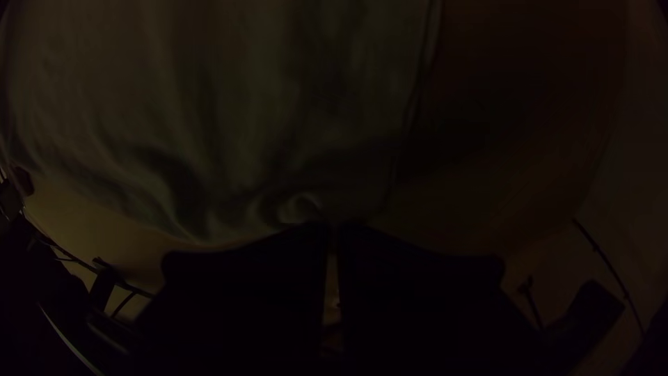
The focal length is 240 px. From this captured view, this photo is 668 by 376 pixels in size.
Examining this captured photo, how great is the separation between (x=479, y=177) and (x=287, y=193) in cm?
11.8

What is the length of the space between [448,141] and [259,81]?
0.319ft

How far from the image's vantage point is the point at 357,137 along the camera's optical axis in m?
0.092

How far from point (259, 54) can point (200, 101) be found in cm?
3.0

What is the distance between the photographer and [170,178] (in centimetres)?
9.5

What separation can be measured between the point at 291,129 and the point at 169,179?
67 millimetres

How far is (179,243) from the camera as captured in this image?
4.81 inches

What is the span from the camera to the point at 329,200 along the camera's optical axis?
0.337ft

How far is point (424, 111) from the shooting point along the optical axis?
0.108m

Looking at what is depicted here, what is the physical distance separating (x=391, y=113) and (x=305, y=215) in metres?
0.057

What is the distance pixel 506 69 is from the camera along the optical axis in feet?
0.320

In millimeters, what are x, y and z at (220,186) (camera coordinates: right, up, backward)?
(-51, -12, -100)

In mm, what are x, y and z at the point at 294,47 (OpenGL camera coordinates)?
(-13, 38, -75)

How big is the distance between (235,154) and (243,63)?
0.037 metres

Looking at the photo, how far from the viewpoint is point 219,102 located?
83mm

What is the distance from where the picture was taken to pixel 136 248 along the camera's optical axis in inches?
5.88

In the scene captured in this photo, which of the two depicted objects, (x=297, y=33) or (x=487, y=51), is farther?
(x=487, y=51)

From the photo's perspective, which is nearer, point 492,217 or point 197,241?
point 197,241

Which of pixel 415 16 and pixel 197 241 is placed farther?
pixel 197 241

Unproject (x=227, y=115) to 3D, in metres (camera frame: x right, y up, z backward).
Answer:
(-0.041, 0.017, -0.086)

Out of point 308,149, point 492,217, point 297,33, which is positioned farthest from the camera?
point 492,217

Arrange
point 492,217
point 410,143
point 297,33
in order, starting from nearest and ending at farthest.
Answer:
1. point 297,33
2. point 410,143
3. point 492,217

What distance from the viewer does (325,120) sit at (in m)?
0.088
